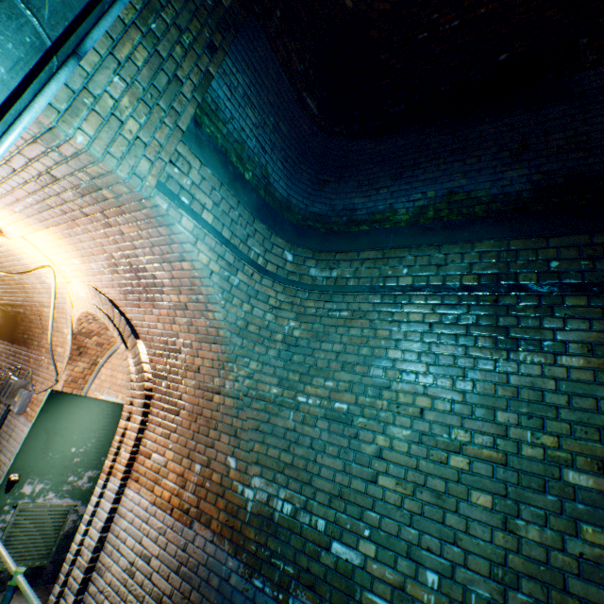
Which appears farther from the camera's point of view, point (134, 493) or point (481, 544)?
point (134, 493)

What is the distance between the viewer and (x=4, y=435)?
573 cm

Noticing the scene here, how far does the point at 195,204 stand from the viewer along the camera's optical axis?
272cm

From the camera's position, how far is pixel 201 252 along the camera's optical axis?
2.79 meters

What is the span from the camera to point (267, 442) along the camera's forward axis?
295 cm

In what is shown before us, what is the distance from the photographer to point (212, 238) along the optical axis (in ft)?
9.50

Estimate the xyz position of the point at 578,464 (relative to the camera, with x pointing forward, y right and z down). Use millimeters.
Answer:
(1889, 1732, 1018)

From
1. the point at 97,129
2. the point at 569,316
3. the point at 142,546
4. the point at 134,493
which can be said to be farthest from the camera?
the point at 134,493

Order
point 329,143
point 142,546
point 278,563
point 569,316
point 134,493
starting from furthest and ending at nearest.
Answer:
point 329,143, point 134,493, point 142,546, point 278,563, point 569,316

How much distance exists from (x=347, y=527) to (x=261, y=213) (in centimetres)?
308

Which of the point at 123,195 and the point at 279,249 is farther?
the point at 279,249

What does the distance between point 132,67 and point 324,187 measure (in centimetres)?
244

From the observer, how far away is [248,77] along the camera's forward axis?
3.25 m

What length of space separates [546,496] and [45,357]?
25.3ft

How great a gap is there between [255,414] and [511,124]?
4.03 meters

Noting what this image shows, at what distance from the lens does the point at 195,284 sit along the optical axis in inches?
119

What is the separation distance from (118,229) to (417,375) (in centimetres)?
315

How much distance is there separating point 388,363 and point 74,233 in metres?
3.71

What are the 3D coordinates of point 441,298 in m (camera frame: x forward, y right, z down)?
(2.77, 1.28, -0.03)

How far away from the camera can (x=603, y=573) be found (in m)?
1.67

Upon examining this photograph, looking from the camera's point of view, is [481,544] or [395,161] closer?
[481,544]

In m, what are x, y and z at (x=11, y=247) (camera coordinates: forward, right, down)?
(4.62, -4.44, -0.83)

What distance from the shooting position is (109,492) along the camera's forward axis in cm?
360
